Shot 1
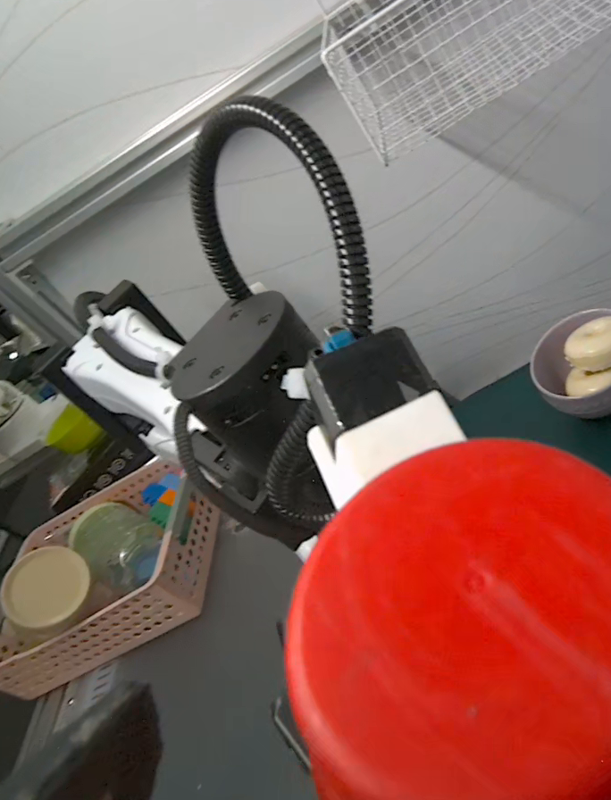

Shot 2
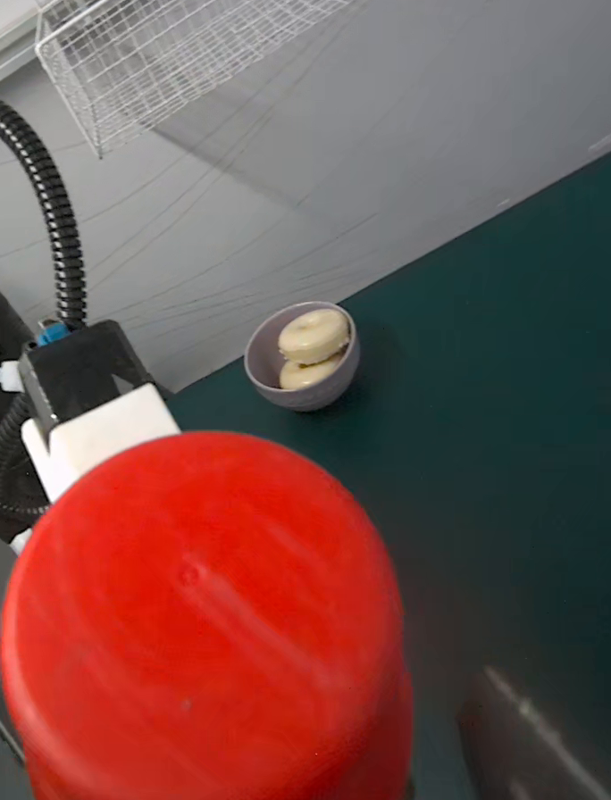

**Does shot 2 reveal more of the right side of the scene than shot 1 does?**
yes

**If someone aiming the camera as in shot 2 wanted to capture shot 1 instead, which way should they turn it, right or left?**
left

